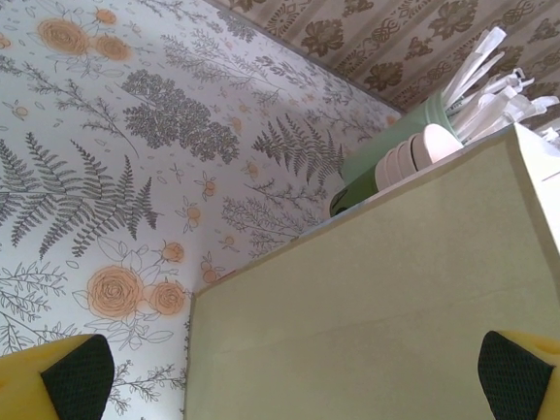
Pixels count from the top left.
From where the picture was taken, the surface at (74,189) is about 30.0 cm away.
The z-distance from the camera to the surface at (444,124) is 39.8 cm.
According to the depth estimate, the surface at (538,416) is 7.2 cm from the camera.
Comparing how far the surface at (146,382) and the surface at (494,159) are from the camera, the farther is the surface at (146,382).
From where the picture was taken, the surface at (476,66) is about 39.7 cm away.
